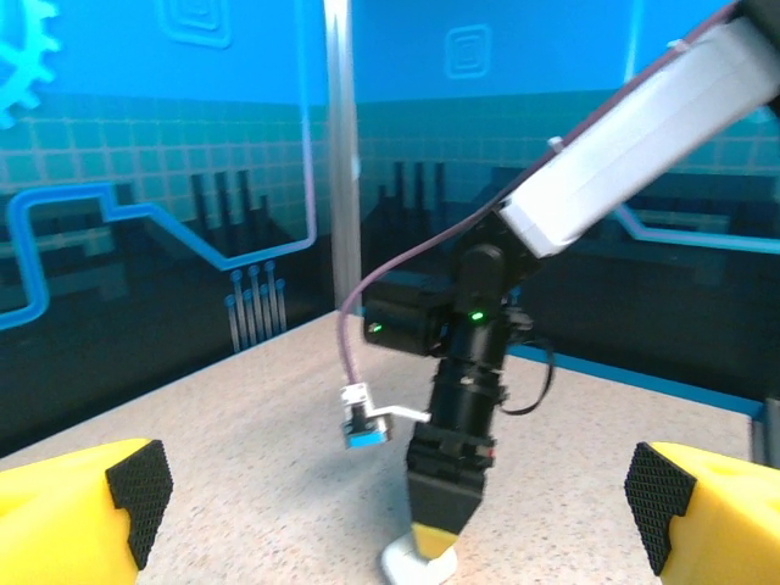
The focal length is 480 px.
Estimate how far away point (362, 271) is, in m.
1.006
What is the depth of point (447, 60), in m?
0.776
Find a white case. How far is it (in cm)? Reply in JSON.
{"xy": [414, 563], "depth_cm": 37.6}
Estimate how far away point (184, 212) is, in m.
0.709
